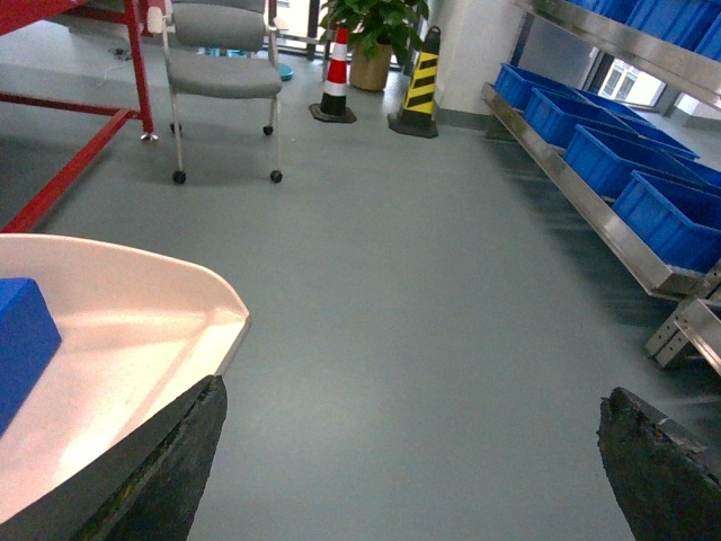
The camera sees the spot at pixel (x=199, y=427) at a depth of 0.09 metres.
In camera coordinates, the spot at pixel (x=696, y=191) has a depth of 1.82 metres.
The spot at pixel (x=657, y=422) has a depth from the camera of 0.08 metres.
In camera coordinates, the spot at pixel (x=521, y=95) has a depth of 2.55 metres.
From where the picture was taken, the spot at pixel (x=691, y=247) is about 1.50 metres away.
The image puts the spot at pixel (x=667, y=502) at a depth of 0.08 metres.
